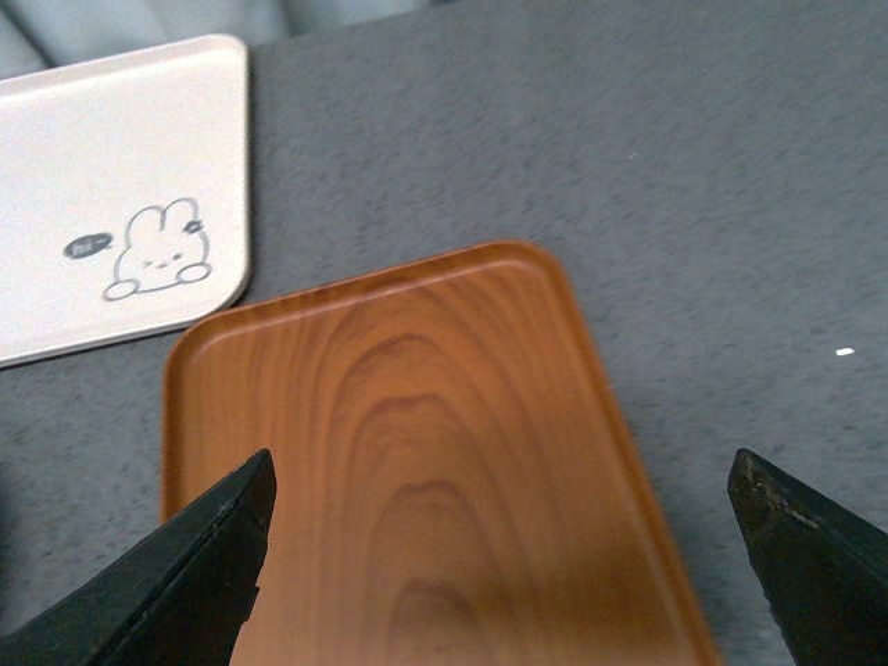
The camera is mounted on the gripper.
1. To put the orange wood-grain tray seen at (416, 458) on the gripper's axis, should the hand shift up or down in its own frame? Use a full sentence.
In the gripper's frame, the vertical direction toward the orange wood-grain tray seen at (416, 458) is down.
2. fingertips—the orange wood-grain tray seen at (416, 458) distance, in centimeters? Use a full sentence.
The straight-line distance between the gripper tips and the orange wood-grain tray seen at (416, 458) is 16.4cm.
